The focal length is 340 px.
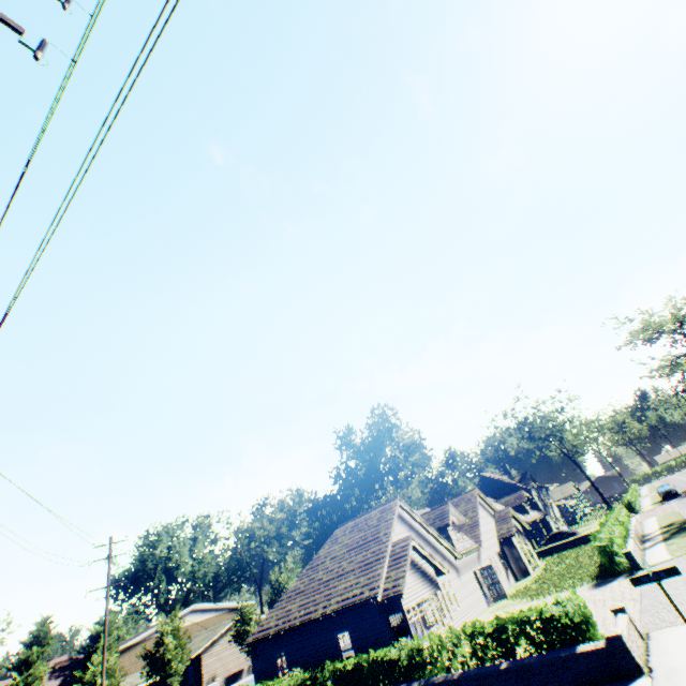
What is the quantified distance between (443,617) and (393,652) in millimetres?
8614

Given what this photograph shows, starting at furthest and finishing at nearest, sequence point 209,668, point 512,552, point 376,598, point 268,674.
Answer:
point 209,668, point 512,552, point 268,674, point 376,598

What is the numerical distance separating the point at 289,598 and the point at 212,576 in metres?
56.0

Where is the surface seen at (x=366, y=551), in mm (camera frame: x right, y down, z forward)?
(1363, 12327, 20281)

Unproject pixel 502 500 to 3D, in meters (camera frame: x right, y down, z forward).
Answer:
(21.74, 21.45, 46.84)

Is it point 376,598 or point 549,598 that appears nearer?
point 376,598

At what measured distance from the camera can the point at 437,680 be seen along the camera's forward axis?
38.6 ft

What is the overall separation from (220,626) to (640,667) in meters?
51.9

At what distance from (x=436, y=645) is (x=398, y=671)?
202cm

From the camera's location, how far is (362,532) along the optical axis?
22.3 metres

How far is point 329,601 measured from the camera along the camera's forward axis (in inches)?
738

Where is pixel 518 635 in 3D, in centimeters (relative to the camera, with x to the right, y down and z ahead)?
(607, 1012, 1188)

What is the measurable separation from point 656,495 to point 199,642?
68.8 m

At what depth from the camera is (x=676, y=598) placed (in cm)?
1282

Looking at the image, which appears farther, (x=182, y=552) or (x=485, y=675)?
(x=182, y=552)

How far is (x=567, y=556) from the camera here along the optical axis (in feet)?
103

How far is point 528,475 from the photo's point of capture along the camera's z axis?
52500mm

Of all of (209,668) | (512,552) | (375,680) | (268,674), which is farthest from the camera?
(209,668)

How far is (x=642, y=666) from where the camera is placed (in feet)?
30.0

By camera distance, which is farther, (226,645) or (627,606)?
(226,645)

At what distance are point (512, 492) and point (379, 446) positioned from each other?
3519 cm

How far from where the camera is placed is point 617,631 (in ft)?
30.8

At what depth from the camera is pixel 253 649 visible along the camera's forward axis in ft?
67.6
